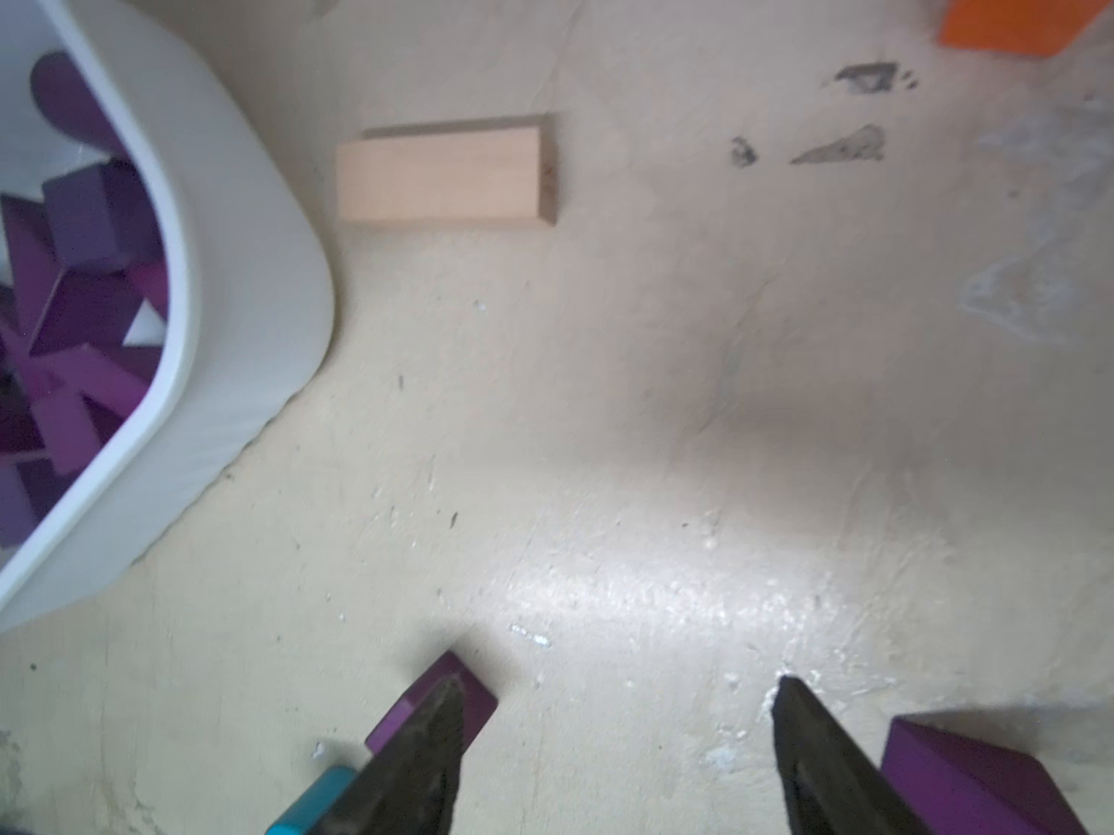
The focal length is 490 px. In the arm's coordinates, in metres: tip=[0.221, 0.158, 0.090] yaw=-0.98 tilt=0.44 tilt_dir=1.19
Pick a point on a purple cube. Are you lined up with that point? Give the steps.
Purple cube: pixel (104, 229)
Going straight down, the gripper lands at: (683, 566)
Offset right in the picture ≈ -0.212 m
Offset up in the picture ≈ 0.112 m
Picture right, in the arm's axes = (cos(yaw), sin(yaw)) = (cos(-0.98), sin(-0.98)) = (0.557, -0.830)
Picture up, in the arm's axes = (-sin(yaw), cos(yaw)) = (0.830, 0.557)
Move = offset right × picture right + offset up × picture up = -0.212 × (0.557, -0.830) + 0.112 × (0.830, 0.557) = (-0.025, 0.238) m
Target = tip + move = (0.221, 0.158) + (-0.025, 0.238) = (0.196, 0.396) m
Length of the move = √((-0.025)² + 0.238²) = 0.239 m
Lined up (within 0.02 m)? 0.239 ≥ 0.02, so no
